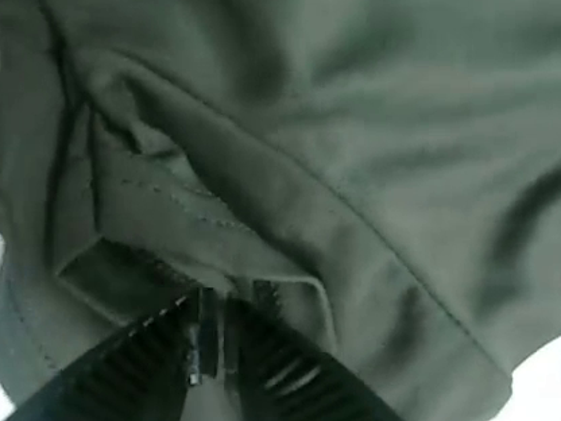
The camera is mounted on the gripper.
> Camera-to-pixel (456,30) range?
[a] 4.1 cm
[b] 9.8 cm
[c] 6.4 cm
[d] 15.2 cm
d
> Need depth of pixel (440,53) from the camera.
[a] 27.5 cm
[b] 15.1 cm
b
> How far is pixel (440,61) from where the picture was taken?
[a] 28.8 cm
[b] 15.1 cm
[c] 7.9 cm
b
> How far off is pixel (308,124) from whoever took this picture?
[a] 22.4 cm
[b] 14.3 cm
b
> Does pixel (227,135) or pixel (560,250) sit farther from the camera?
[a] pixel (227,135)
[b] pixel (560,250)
b
